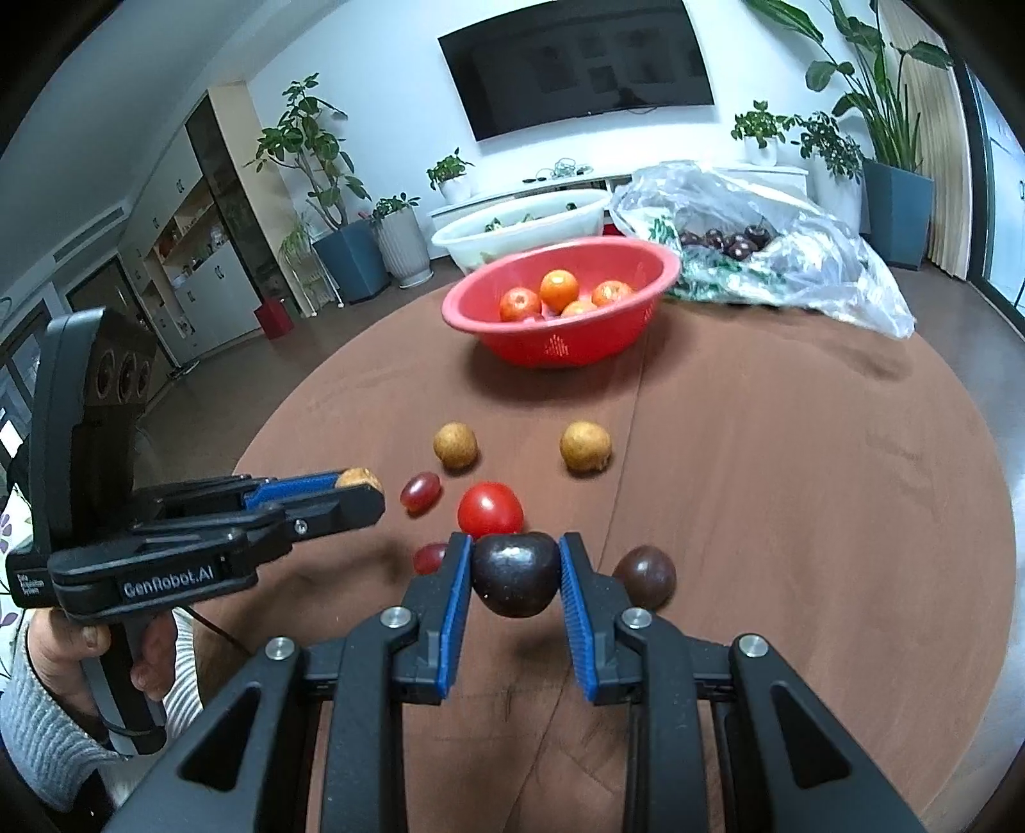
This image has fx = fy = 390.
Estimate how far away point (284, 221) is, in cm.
224.5
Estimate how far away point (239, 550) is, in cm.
9.8
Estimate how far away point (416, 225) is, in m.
2.07
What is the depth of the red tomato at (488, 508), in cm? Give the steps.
True size ≈ 3.0 cm
Edges: (457, 514), (520, 504)
Size in pixels = √((520 − 457)² + (514 − 504)²) = 64 px
Depth = focal length × true size / size in pixels = 390 × 3.0 / 64 = 18.3 cm
